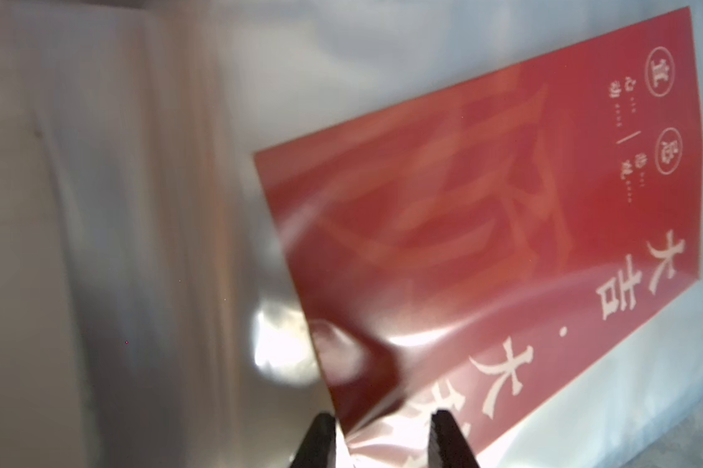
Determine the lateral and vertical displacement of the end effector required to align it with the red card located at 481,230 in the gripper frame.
25 mm to the right and 32 mm up to line up with the red card located at 481,230.
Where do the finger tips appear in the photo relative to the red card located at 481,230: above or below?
In the photo, the finger tips are below the red card located at 481,230.
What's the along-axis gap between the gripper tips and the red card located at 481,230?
Estimated 30 mm.
